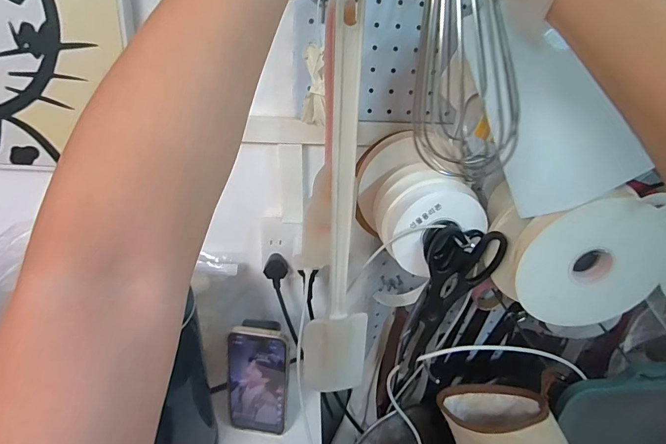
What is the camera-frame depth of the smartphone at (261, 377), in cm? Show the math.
Edges: (258, 320), (258, 432)
Actual size across the line of sight: about 14.6 cm
Size in the image = 432 - 320 = 112 px
Focal length: about 390 px
Depth = focal length * actual size / size in the image = 390 * 14.6 / 112 = 50.8 cm
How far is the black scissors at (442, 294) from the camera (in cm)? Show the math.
Edges: (501, 232), (396, 361)
Actual size across the line of sight: about 18.0 cm
Size in the image = sqrt((501 - 396)^2 + (361 - 232)^2) = 166 px
Depth = focal length * actual size / size in the image = 390 * 18.0 / 166 = 42.3 cm
